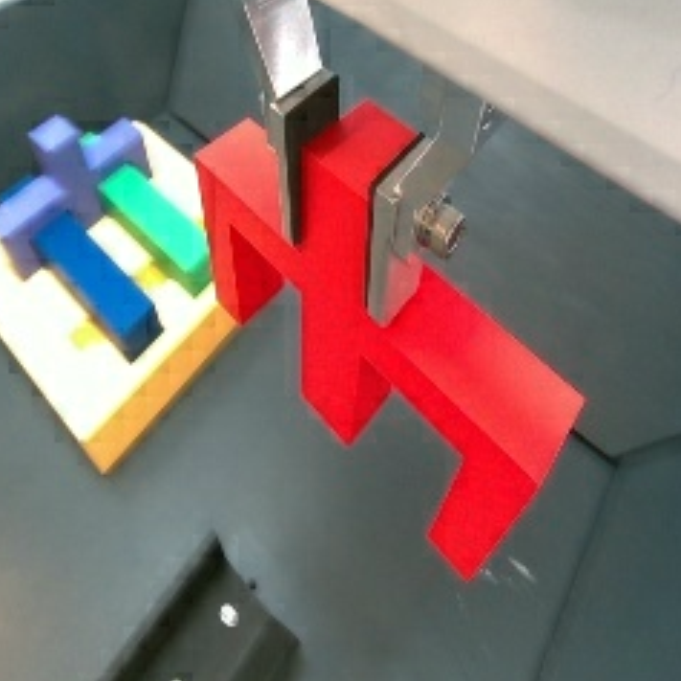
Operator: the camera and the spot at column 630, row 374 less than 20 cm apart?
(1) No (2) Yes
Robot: (1)
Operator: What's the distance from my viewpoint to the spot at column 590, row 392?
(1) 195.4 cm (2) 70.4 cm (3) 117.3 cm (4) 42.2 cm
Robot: (4)
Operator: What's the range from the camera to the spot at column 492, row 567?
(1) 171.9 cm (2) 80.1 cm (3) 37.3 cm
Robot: (3)
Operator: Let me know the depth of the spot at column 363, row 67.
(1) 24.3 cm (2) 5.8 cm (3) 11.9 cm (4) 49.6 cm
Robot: (4)
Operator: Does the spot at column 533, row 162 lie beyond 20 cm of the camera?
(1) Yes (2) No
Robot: (1)
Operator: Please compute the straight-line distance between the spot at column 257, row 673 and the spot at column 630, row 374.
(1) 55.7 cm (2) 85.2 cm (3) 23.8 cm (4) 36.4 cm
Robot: (4)
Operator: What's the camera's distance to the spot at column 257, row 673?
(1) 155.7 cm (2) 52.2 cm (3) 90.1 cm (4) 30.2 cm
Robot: (4)
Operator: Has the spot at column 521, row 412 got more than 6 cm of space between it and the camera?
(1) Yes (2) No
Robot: (1)
